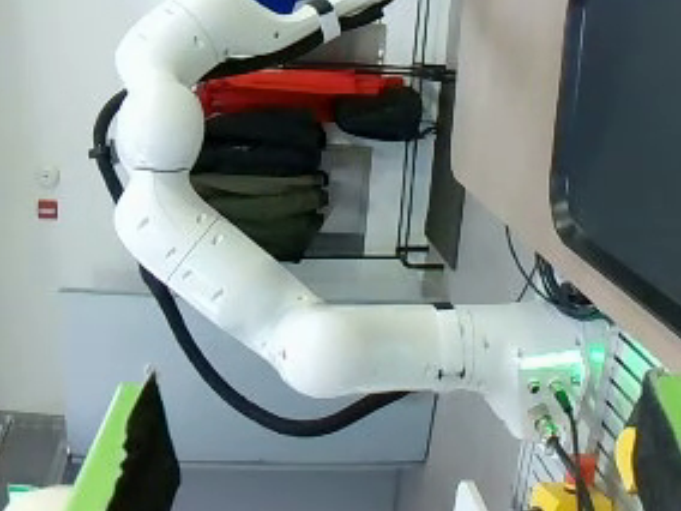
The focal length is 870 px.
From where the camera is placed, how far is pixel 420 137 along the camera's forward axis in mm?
4293

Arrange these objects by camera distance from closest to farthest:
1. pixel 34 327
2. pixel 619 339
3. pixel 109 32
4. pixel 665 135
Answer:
pixel 665 135 < pixel 619 339 < pixel 109 32 < pixel 34 327

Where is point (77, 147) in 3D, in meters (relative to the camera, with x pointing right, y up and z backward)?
(-1.362, 0.537, -4.326)

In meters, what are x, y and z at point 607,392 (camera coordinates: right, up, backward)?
(0.320, -0.170, -1.007)

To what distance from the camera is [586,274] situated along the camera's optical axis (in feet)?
2.43

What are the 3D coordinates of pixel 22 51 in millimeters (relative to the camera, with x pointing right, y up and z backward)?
(-1641, 1012, -4160)

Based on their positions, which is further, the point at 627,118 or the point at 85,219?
the point at 85,219

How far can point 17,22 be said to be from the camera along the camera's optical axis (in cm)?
411.7

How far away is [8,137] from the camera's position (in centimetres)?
428.6

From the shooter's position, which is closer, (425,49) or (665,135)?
(665,135)

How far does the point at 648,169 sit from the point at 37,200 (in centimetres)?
419.5

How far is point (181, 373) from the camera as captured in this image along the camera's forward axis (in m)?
4.33

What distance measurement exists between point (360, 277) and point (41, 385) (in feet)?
6.34

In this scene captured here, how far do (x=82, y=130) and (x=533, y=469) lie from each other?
3631mm

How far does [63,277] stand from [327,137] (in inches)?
63.38

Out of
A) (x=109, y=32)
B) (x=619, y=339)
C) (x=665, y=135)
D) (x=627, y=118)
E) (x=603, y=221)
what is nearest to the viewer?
(x=665, y=135)

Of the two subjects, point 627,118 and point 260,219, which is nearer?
point 627,118

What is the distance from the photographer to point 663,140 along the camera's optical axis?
0.61m

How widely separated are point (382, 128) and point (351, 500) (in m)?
2.37

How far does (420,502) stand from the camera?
4.81m

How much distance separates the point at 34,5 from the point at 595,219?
4000mm

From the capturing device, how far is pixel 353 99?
415.9 cm

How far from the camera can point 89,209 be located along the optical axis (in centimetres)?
442.8
